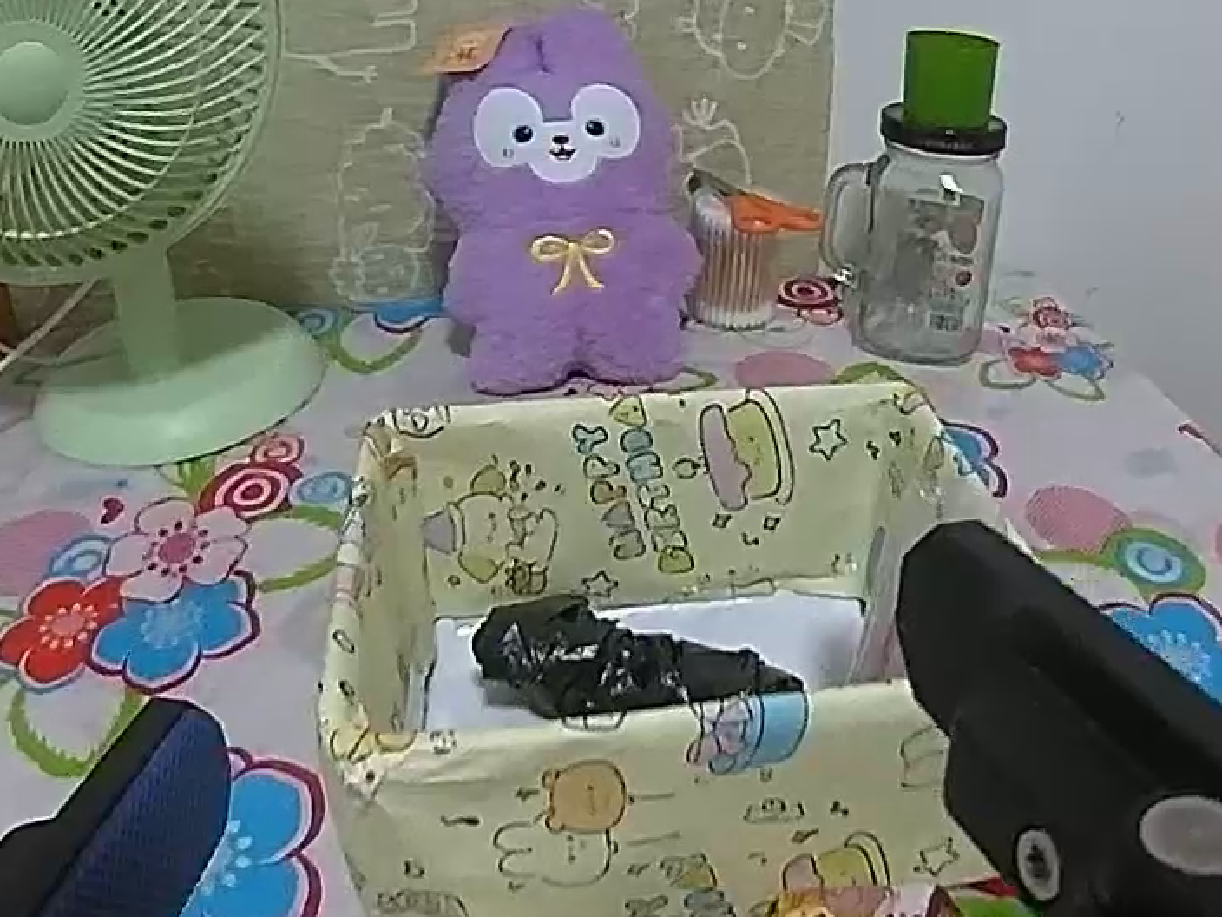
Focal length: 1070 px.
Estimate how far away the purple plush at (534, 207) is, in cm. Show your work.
True size: about 13.0 cm
Endpoints: (448, 219), (680, 187)
Apparent size = sqrt((680 - 448)^2 + (219 - 187)^2) = 234 px
Distance = focal length * true size / apparent size = 1070 * 13.0 / 234 = 59.4 cm
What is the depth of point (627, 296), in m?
0.565
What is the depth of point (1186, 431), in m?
0.549
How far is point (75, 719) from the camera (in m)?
0.348
